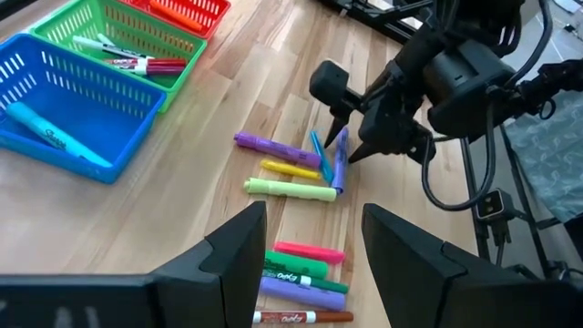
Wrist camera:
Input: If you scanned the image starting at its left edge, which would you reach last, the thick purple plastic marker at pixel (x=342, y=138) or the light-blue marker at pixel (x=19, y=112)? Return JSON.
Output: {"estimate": "the thick purple plastic marker"}
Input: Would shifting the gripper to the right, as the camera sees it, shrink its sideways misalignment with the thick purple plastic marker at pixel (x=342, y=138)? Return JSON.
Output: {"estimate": "yes"}
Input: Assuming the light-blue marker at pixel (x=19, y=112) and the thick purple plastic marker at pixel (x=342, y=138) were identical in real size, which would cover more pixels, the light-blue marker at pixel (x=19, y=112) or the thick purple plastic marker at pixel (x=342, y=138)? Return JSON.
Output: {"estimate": "the light-blue marker"}
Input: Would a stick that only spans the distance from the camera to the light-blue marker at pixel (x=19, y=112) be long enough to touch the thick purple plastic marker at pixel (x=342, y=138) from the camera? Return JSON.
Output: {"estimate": "no"}
